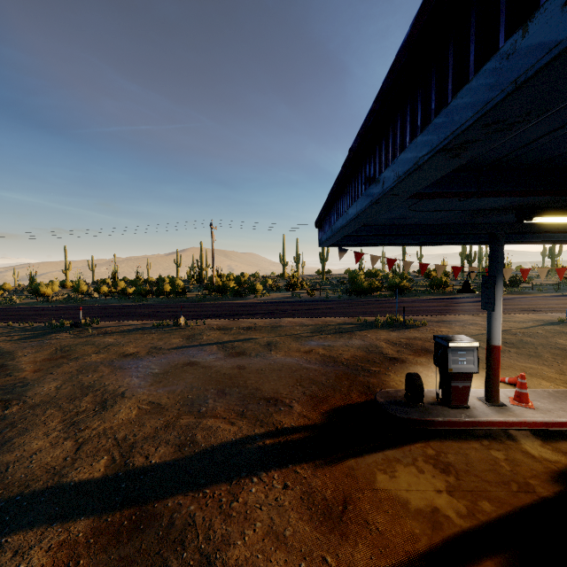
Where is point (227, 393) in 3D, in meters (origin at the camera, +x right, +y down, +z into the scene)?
(-1.52, 2.99, 7.68)

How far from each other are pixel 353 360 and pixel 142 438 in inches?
272

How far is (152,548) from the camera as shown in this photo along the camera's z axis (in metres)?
3.45

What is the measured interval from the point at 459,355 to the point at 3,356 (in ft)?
53.2

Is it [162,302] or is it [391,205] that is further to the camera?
[162,302]

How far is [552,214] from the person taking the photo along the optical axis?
4.57m

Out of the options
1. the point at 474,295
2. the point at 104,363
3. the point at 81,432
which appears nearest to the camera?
the point at 81,432

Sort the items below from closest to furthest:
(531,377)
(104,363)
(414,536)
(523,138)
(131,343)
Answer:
(523,138), (414,536), (531,377), (104,363), (131,343)

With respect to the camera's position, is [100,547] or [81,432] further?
[81,432]

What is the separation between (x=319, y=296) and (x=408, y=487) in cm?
2463

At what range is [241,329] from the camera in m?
15.0

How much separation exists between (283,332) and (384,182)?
12.1 m

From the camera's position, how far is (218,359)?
1050cm

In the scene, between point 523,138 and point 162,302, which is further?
point 162,302

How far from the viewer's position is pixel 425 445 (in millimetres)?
5367

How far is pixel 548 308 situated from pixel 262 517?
22316 millimetres

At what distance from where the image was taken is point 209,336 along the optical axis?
45.1 feet

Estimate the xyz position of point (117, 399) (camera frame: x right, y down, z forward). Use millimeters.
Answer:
(-4385, 3052, 7484)

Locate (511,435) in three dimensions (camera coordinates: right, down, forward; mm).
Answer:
(4539, 3023, 5641)

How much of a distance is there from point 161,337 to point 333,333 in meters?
8.30

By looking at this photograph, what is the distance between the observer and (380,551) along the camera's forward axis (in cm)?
345

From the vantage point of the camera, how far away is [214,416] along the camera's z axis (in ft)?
21.3

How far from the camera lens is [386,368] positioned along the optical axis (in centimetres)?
924
